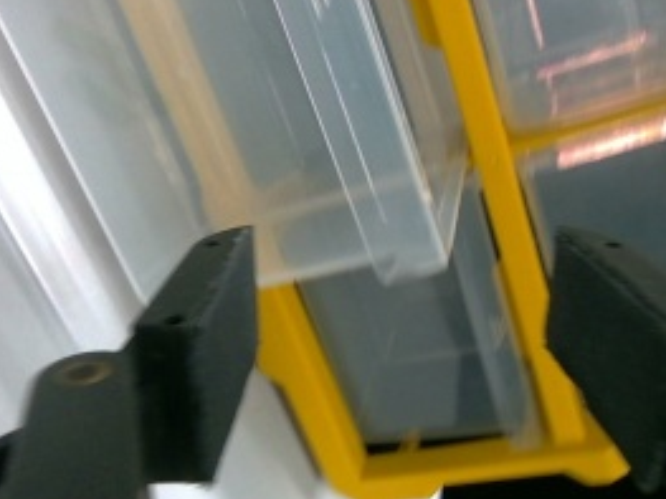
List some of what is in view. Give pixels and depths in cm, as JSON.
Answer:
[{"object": "drawer", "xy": [239, 120], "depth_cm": 20.1}]

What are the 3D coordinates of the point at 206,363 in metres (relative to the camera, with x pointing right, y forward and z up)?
(-0.016, 0.073, -0.015)

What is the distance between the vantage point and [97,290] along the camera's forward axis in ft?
0.53

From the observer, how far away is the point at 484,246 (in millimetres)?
192

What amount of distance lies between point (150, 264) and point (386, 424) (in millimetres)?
125

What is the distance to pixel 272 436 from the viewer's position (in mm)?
229

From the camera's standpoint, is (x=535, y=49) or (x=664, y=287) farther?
(x=535, y=49)

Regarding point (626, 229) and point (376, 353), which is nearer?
point (626, 229)

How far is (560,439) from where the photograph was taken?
0.699 feet

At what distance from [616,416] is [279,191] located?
0.15 metres

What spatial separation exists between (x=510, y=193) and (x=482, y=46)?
0.05 meters

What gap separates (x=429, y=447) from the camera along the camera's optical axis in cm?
24.1

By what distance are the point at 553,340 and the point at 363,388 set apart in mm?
144

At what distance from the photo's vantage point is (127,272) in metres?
0.17

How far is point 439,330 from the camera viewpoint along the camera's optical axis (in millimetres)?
220

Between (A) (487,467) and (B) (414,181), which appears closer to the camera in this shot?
(B) (414,181)

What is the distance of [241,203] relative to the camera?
0.694 ft

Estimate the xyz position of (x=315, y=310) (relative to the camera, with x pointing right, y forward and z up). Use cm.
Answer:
(-0.7, 23.0, -2.5)
